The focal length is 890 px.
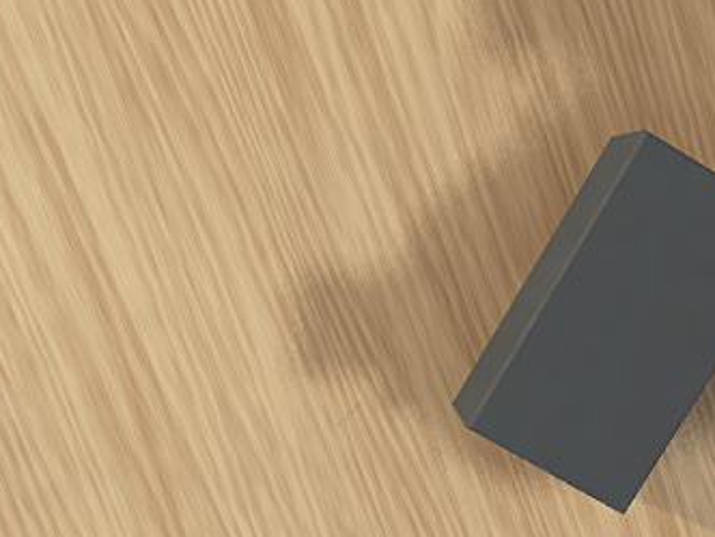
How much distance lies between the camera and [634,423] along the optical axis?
184 millimetres

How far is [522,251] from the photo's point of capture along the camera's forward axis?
204mm

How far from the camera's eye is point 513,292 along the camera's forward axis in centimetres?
20.4

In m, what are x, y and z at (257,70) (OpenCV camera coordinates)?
(-0.022, -0.043, 0.199)

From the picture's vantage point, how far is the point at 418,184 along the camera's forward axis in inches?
7.94

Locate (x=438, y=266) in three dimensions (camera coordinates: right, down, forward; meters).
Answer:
(0.019, 0.000, 0.203)

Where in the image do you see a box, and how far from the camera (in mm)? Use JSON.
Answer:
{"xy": [625, 318], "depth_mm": 182}

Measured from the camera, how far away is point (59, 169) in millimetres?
199

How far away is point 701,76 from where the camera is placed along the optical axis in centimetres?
20.2

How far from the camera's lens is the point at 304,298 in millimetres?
203

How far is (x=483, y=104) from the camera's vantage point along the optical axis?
0.659 ft
